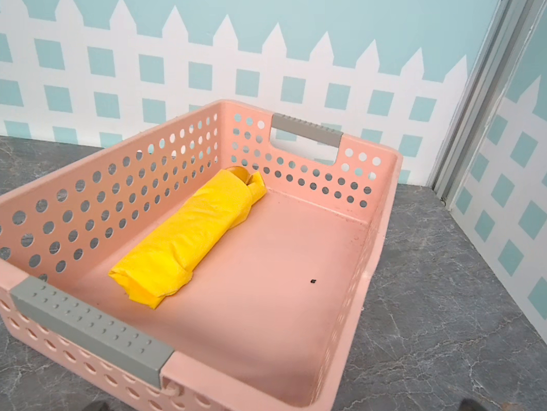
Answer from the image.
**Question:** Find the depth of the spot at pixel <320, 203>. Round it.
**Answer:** About 40 centimetres

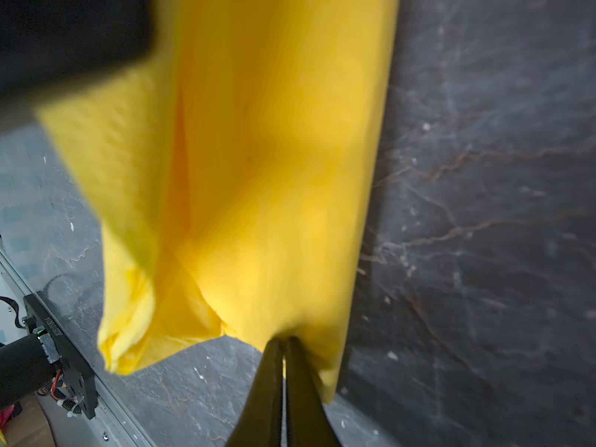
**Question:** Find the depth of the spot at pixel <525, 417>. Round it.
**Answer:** About 7 centimetres

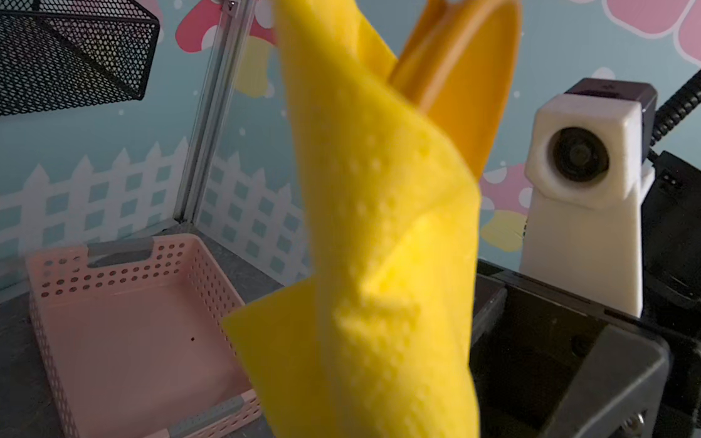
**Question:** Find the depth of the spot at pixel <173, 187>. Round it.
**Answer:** About 88 centimetres

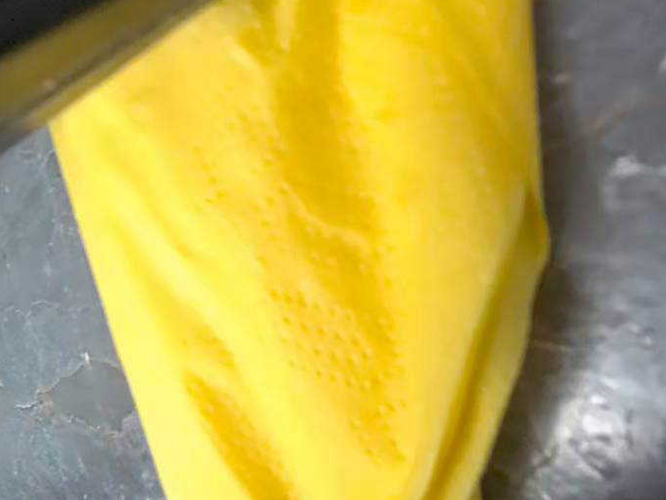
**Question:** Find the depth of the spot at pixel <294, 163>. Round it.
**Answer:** About 8 centimetres

